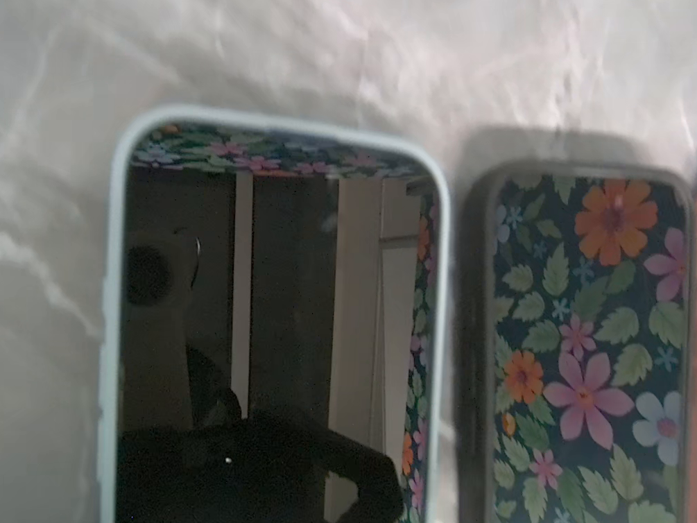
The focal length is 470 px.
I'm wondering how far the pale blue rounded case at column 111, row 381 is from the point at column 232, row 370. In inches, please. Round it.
1 in
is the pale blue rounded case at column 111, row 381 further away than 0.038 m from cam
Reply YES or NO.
YES
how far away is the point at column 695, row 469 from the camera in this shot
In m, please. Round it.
0.15 m
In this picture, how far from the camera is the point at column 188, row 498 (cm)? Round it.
10 cm
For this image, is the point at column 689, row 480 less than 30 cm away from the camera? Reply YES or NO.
YES
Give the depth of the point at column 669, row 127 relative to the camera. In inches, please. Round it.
7 in
